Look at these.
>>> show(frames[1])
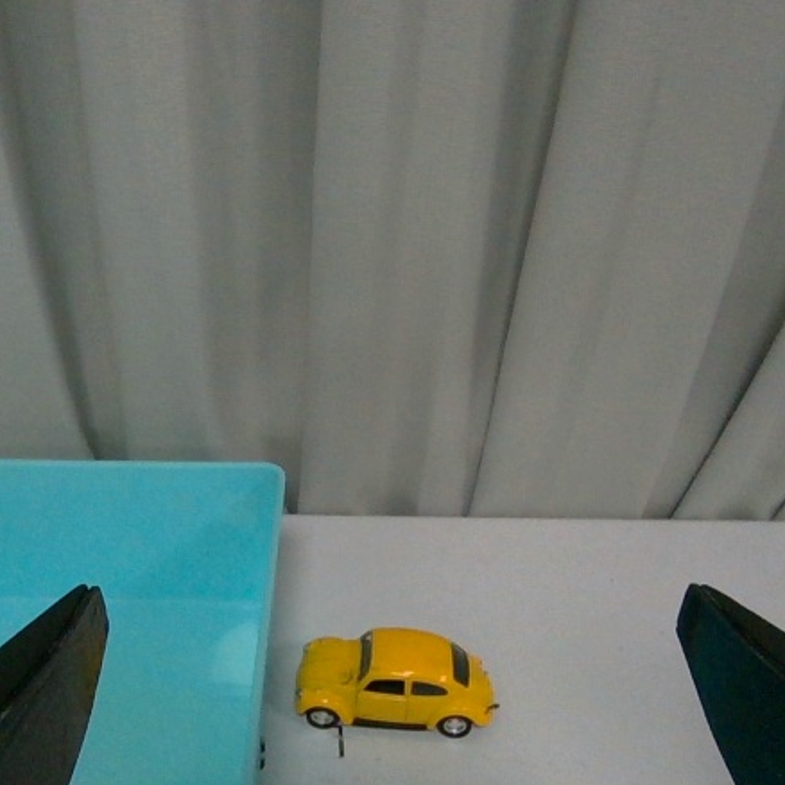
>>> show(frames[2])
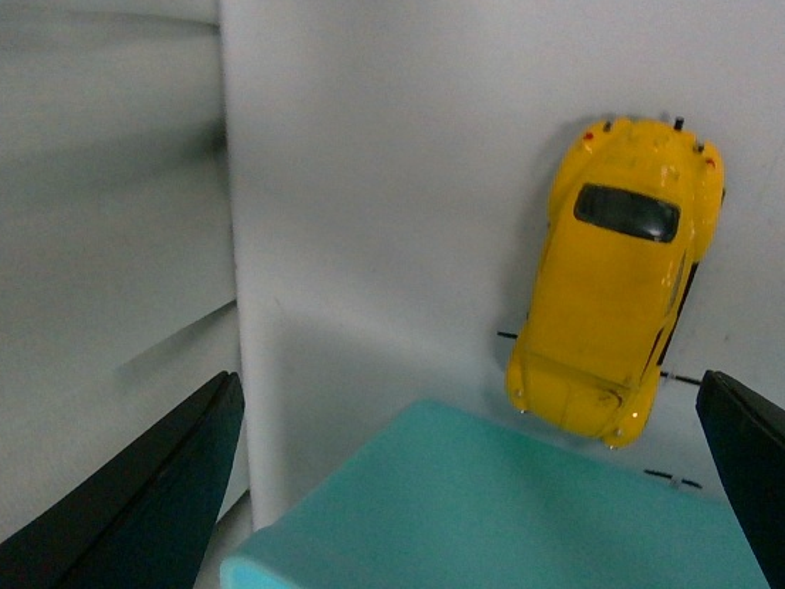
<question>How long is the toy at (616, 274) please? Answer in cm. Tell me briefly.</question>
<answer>Measured along its longest side, the toy at (616, 274) is about 10.2 cm.</answer>
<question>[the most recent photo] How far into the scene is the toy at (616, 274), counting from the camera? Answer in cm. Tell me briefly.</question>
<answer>The distance between the lens and the toy at (616, 274) is 15.4 cm.</answer>
